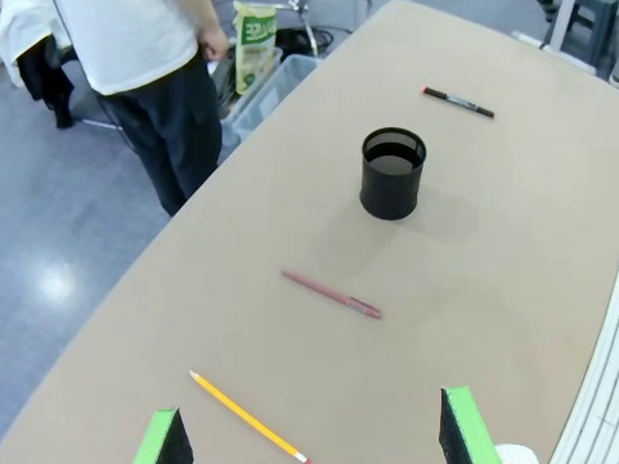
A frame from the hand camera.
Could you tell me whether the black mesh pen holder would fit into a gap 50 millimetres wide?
no
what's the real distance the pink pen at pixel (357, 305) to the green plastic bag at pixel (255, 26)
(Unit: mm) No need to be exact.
1662 millimetres
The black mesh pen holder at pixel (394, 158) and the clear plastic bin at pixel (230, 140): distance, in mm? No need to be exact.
1445 millimetres
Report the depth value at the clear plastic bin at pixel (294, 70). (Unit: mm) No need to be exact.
1994 millimetres
